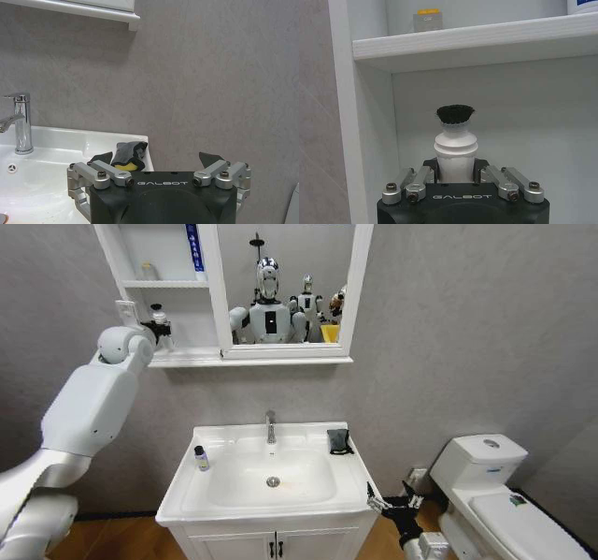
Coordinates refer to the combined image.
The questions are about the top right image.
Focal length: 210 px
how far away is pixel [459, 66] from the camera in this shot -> around 272 mm
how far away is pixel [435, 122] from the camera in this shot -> around 276 mm
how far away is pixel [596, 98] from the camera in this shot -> around 253 mm
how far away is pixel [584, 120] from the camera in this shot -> around 256 mm
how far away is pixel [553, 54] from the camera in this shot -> around 240 mm
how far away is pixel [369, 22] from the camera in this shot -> around 227 mm
